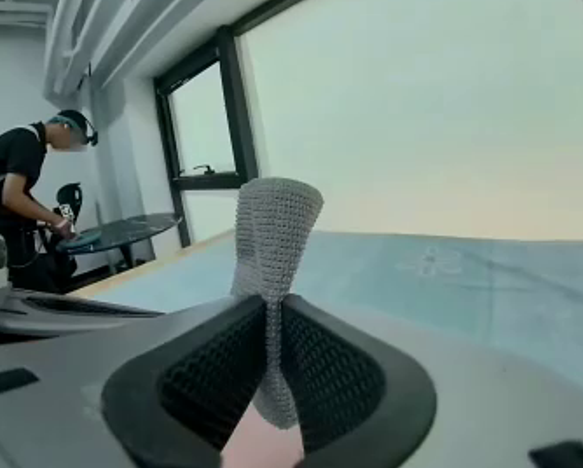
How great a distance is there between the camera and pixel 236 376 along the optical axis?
95 mm

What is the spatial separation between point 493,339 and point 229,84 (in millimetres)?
1462

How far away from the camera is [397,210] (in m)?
1.046

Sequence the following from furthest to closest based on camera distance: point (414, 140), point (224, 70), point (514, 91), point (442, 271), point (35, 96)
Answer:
point (35, 96)
point (224, 70)
point (414, 140)
point (514, 91)
point (442, 271)

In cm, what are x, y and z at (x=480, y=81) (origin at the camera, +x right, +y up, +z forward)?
(64.7, 46.6, 67.5)

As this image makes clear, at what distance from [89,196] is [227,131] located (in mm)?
1589

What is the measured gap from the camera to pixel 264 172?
143.0 cm

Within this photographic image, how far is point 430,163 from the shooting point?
89.5 cm

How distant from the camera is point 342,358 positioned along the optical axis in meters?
0.082

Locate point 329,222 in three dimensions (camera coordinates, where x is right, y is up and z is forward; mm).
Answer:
(181, 52, 1277)

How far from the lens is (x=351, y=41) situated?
2.862 ft

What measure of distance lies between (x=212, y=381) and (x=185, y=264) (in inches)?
29.89

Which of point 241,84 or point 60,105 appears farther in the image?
point 60,105

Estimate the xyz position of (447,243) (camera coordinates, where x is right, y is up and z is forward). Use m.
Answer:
(0.399, -0.039, 0.640)

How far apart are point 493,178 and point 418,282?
57.2cm

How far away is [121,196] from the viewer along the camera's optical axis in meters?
2.045

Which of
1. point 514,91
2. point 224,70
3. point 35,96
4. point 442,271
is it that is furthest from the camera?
point 35,96

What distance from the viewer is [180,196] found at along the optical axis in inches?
78.53

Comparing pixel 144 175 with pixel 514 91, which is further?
pixel 144 175

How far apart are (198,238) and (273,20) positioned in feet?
5.369

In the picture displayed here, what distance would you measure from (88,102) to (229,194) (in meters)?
1.694

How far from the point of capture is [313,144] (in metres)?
1.176

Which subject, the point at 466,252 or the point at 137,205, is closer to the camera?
the point at 466,252
